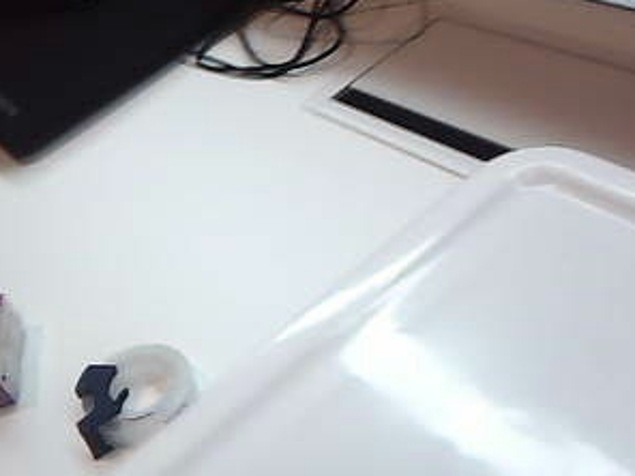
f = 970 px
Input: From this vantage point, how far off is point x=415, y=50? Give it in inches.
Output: About 23 inches.
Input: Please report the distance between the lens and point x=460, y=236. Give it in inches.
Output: About 9 inches.
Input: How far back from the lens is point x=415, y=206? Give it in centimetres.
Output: About 48 centimetres.
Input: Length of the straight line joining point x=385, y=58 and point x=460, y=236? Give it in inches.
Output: About 15 inches.
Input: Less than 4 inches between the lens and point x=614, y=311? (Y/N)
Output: N.
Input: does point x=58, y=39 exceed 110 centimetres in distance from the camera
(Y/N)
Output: N.
